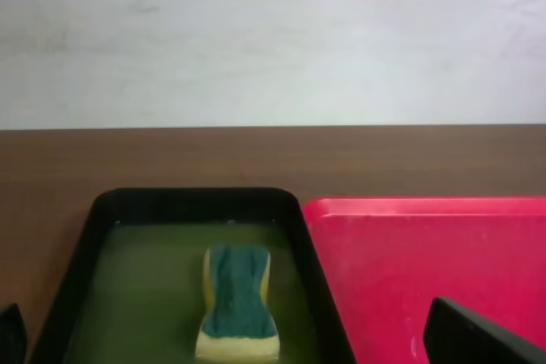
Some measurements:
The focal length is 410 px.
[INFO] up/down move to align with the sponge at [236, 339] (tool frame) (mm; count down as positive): 136
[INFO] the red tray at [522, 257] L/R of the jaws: right
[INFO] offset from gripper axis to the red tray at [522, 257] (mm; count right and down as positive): [277, 161]
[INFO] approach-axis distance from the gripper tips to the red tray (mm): 237
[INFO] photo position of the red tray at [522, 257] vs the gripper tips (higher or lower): higher
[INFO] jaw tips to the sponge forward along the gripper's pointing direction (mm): 118
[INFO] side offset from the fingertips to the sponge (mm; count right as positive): 6
